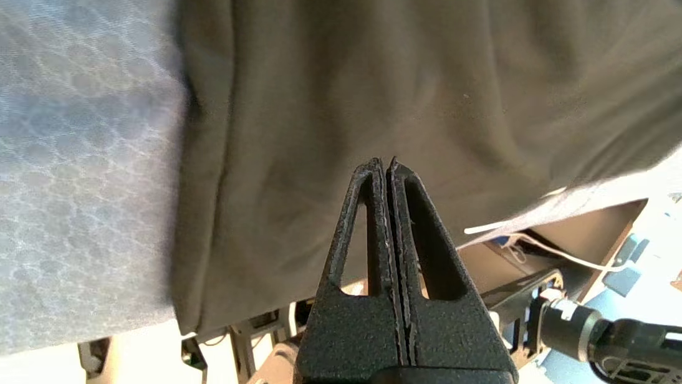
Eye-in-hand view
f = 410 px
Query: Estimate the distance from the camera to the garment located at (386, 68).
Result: 15.4 centimetres
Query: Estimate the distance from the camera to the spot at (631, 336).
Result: 50.5 centimetres
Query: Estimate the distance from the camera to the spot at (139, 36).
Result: 10.7 centimetres
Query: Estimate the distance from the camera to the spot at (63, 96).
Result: 10.7 centimetres
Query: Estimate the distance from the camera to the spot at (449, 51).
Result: 17.2 centimetres
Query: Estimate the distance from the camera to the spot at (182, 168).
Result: 13.3 centimetres
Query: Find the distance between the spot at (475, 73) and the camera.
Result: 18.7 centimetres
